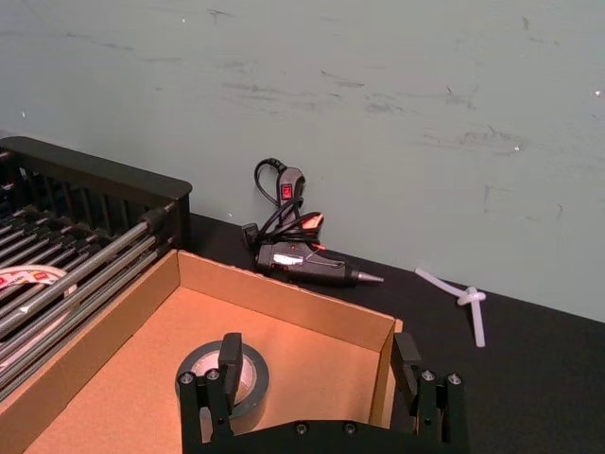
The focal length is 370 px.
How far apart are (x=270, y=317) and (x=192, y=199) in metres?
0.20

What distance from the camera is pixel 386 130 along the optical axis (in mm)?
332

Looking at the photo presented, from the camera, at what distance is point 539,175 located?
12.23 inches

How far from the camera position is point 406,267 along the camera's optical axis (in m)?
0.40

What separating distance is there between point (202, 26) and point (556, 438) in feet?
1.43

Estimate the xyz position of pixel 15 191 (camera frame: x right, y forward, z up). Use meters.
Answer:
(-0.296, 0.377, 0.042)

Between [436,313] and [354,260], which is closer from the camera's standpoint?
[436,313]

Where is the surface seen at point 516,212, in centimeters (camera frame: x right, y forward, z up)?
(19.0, 33.3, 1.8)

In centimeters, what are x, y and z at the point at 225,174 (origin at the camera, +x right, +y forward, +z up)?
(-8.8, 41.2, 6.4)

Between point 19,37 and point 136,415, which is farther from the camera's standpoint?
point 19,37

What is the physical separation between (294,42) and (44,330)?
0.28 m

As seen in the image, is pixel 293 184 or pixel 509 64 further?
pixel 293 184

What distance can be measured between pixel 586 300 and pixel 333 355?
259 millimetres

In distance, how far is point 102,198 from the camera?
335 millimetres

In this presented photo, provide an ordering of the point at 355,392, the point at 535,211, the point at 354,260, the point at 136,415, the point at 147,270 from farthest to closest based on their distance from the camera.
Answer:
the point at 354,260 → the point at 535,211 → the point at 147,270 → the point at 355,392 → the point at 136,415

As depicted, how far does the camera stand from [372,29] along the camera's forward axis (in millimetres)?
294

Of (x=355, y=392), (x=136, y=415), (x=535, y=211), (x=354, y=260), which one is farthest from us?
(x=354, y=260)

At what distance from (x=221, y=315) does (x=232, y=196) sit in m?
0.15

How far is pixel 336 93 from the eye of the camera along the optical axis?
0.33 metres

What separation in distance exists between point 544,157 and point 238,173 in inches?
11.34

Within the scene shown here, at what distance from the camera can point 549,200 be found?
0.32m

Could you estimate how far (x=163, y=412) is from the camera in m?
0.24

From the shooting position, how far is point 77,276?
0.23 metres
